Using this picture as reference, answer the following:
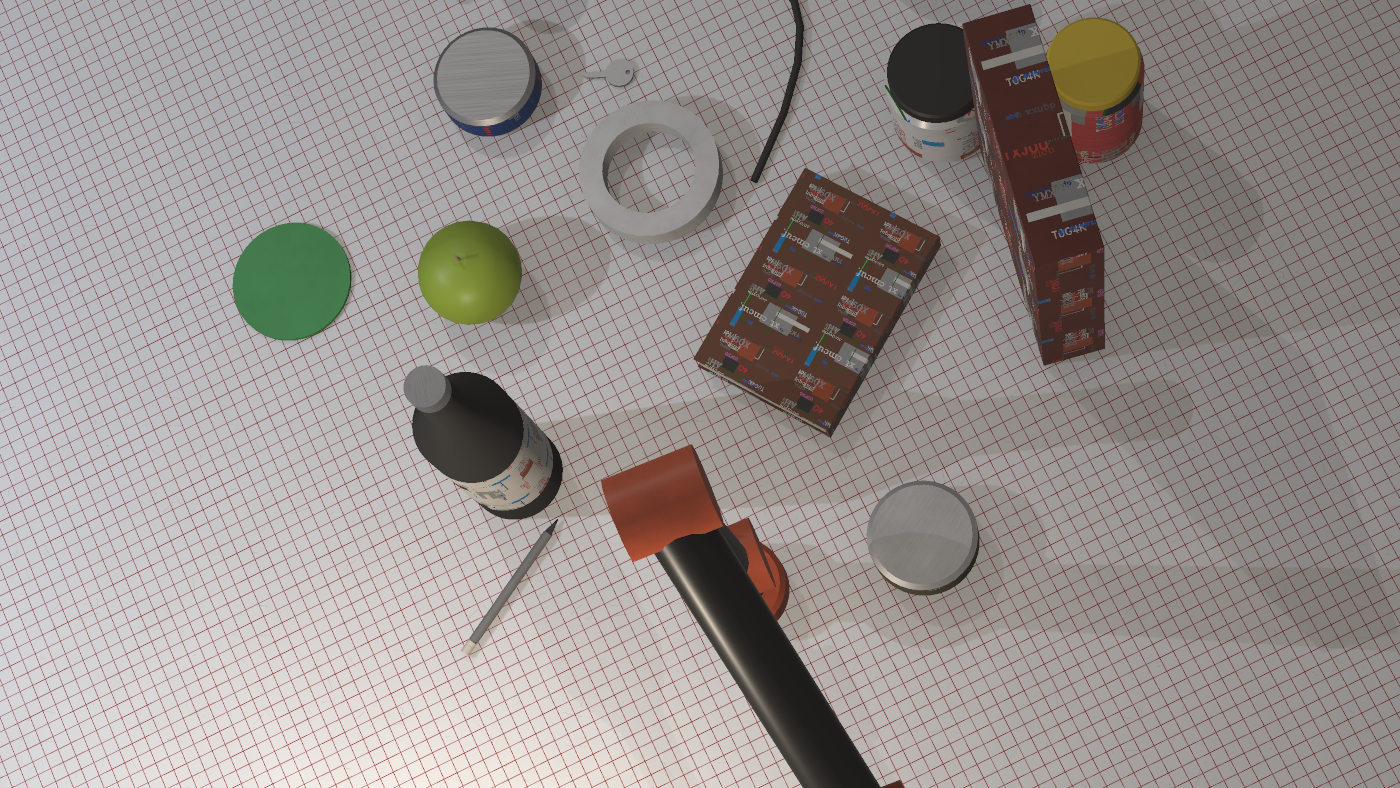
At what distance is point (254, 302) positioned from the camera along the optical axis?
2224 mm

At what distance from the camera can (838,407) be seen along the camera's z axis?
2.11m

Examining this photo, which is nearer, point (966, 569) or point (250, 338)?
point (966, 569)

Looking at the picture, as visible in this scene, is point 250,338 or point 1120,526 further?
point 250,338

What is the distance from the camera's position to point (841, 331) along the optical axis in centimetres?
212.4

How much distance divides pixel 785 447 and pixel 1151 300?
0.31 metres

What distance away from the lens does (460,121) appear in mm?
2205

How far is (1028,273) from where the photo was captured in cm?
195.0

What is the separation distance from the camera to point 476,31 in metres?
2.22

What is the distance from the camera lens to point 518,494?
207.9cm

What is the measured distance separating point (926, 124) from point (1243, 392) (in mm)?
320

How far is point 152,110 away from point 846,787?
91.0cm

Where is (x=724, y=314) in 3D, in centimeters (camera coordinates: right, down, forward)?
(1.9, -6.3, 214.1)

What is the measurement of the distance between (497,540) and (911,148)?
0.45 m

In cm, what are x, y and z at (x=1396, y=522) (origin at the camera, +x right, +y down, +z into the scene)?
(52.7, 9.7, 205.4)

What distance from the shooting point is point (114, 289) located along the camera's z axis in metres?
2.25

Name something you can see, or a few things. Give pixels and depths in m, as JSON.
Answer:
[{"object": "jar", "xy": [932, 93], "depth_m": 2.073}]
